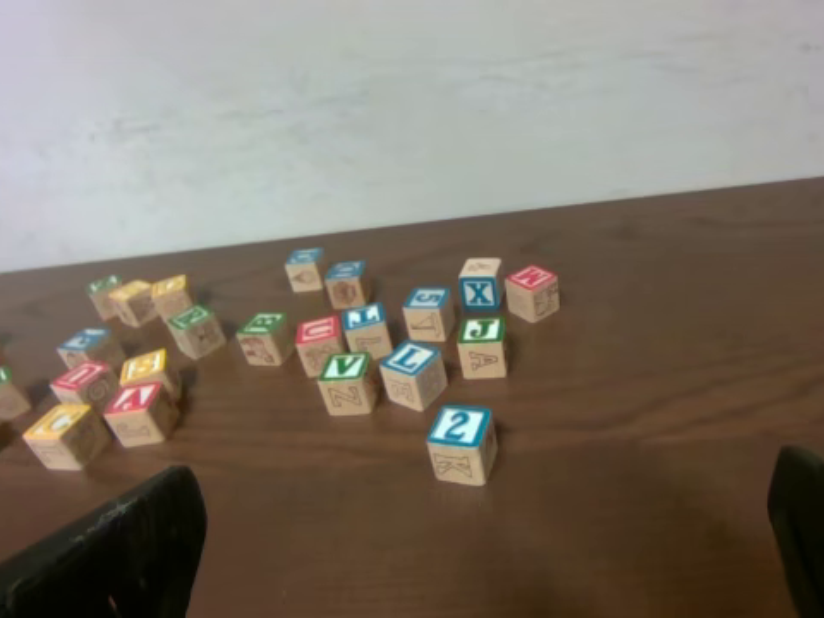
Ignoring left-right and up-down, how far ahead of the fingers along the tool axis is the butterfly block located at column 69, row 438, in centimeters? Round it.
I'd say 21 cm.

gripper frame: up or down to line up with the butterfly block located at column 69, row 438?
Move down.

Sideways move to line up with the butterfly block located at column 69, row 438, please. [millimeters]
Probably 258 mm to the left.

